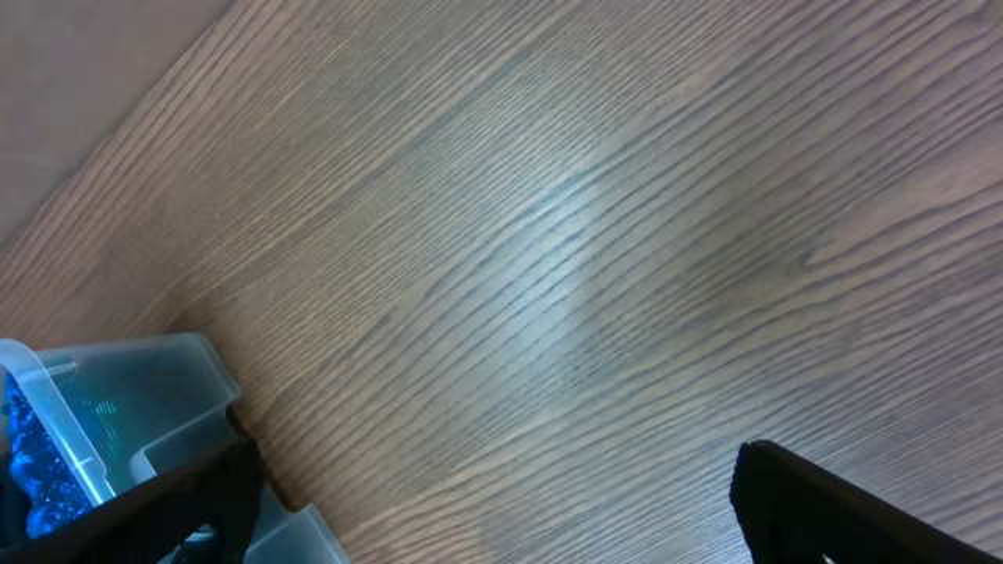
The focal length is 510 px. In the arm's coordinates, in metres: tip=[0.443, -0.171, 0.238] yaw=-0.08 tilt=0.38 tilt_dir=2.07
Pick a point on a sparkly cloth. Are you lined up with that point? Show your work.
Sparkly cloth: at (39, 470)
Spot straight below the gripper: (579, 292)
Offset right in the image ≈ -0.311 m
Offset up in the image ≈ -0.105 m
Image right, in the arm's axes = (cos(yaw), sin(yaw)) = (cos(-0.08), sin(-0.08)) = (0.997, -0.080)
Image up, in the arm's axes = (-sin(yaw), cos(yaw)) = (0.080, 0.997)
Move = offset right · image right + offset up · image up = -0.311 · (0.997, -0.080) + (-0.105) · (0.080, 0.997) = (-0.318, -0.080) m
New position = tip + move = (0.443, -0.171) + (-0.318, -0.080) = (0.125, -0.251) m
Length of the move = √((-0.318)² + (-0.080)²) = 0.328 m
Lined up (within 0.02 m)? 0.328 ≥ 0.02, so no
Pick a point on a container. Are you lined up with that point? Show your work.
Container: at (130, 398)
Spot straight below the gripper: (579, 292)
Offset right in the image ≈ -0.284 m
Offset up in the image ≈ -0.071 m
Image right, in the arm's axes = (cos(yaw), sin(yaw)) = (cos(-0.08), sin(-0.08)) = (0.997, -0.080)
Image up, in the arm's axes = (-sin(yaw), cos(yaw)) = (0.080, 0.997)
Move = offset right · image right + offset up · image up = -0.284 · (0.997, -0.080) + (-0.071) · (0.080, 0.997) = (-0.289, -0.048) m
New position = tip + move = (0.443, -0.171) + (-0.289, -0.048) = (0.154, -0.219) m
Length of the move = √((-0.289)² + (-0.048)²) = 0.293 m
Lined up (within 0.02 m)? 0.293 ≥ 0.02, so no
